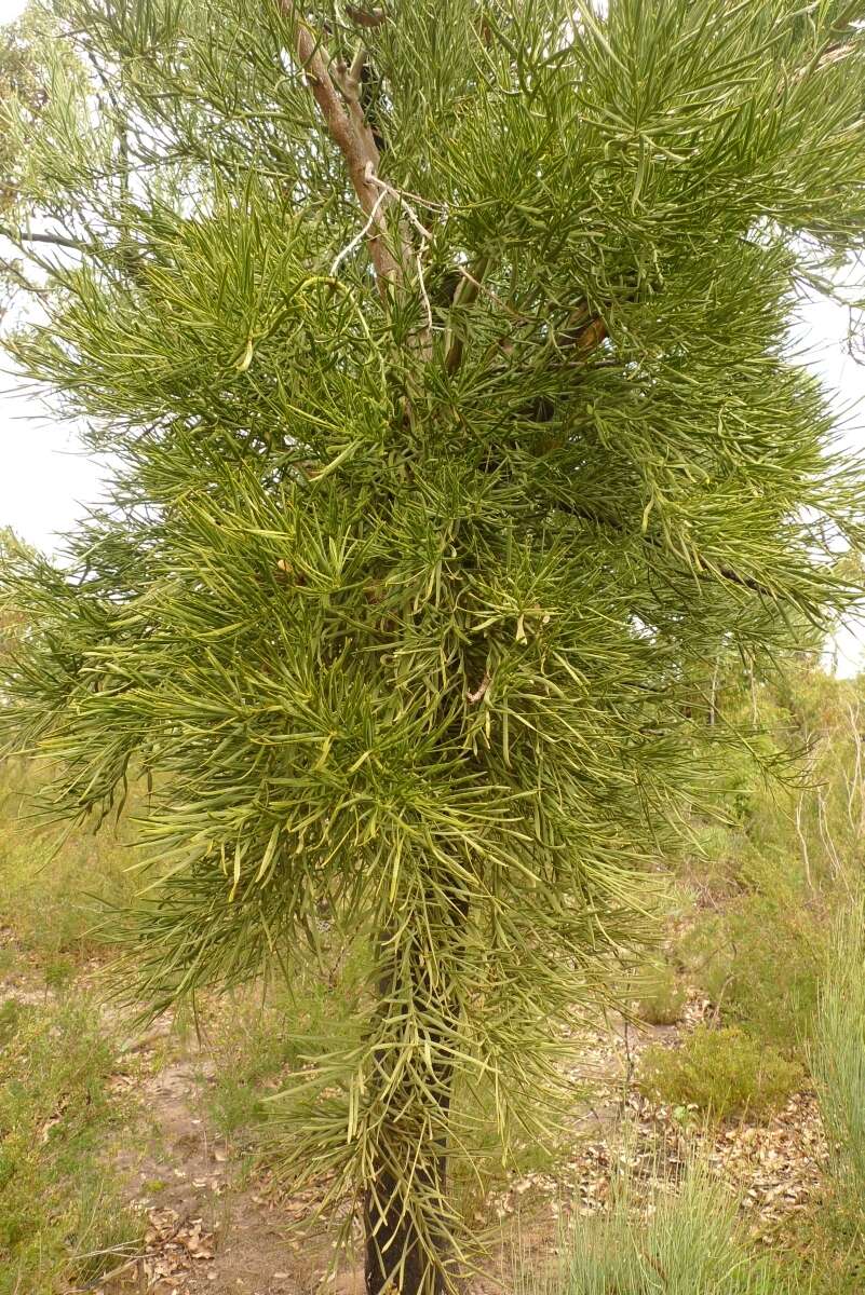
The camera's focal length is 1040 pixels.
**I'd like the distance from the camera to the green shrub at pixel (754, 964). Answer in m.**
4.34 m

**The grass clump at pixel (720, 1074) — depth in m?**
3.73 m

**What is the distance between the camera and the tree branch at pixel (349, 140) in m?**
1.97 m

**Find the real distance, not the image one, between the green shrub at pixel (754, 964) and the tree branch at pixel (349, 140). Answer in m.**
3.61 m

**Is the surface at (409, 406) located more distant from the camera compared to the surface at (112, 123)?**
No

**Not the pixel distance, the real one: how far is the grass clump at pixel (720, 1074) from the surface at (112, 123) in m?**
3.51 m

**i need the depth for the surface at (689, 321)
Answer in m.**
1.76 m

**How far does the surface at (517, 185) lie from the point of view of this shot in m?**
1.70 m

